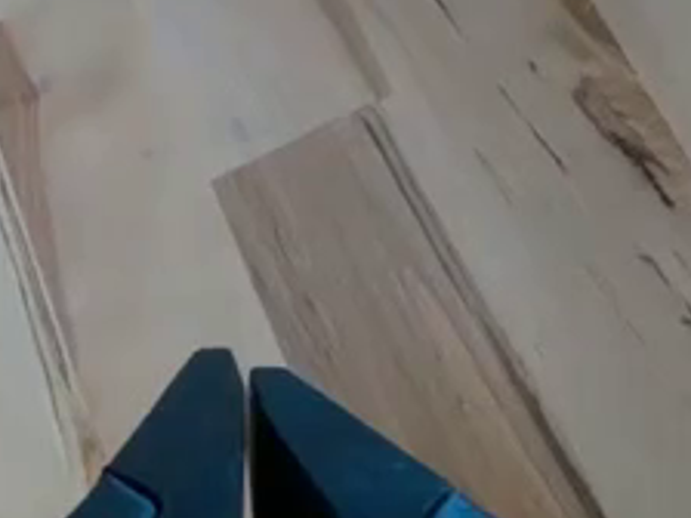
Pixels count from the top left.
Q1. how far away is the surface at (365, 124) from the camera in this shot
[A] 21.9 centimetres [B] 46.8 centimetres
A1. [A]

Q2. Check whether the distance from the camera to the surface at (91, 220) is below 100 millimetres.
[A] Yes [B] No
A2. [B]

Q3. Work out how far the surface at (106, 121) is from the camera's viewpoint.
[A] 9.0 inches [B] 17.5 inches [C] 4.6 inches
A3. [A]

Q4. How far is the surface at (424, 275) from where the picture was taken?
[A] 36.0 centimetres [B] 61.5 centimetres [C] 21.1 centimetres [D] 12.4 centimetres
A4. [C]

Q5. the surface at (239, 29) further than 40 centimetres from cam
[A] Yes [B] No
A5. [B]

